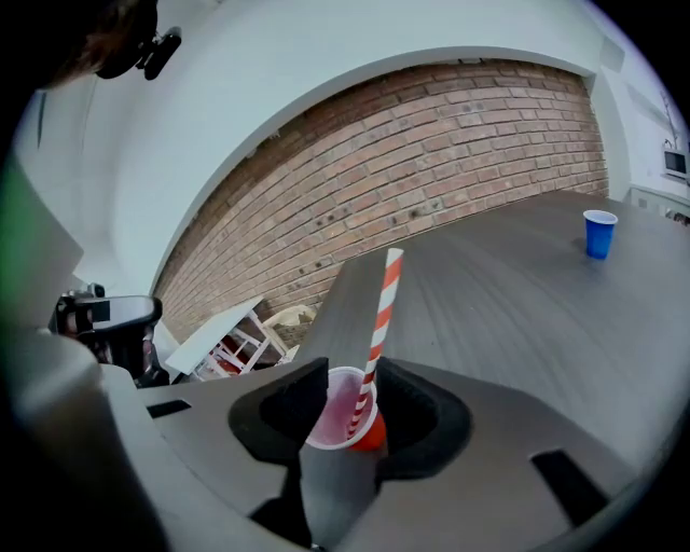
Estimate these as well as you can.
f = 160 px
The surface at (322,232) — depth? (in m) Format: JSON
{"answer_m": 0.774}

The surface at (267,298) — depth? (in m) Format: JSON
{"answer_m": 1.048}

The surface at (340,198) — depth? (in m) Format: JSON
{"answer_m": 0.688}

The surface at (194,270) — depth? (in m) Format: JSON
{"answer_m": 1.106}

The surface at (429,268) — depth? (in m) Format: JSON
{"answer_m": 0.413}

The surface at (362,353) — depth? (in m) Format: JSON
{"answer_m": 0.274}

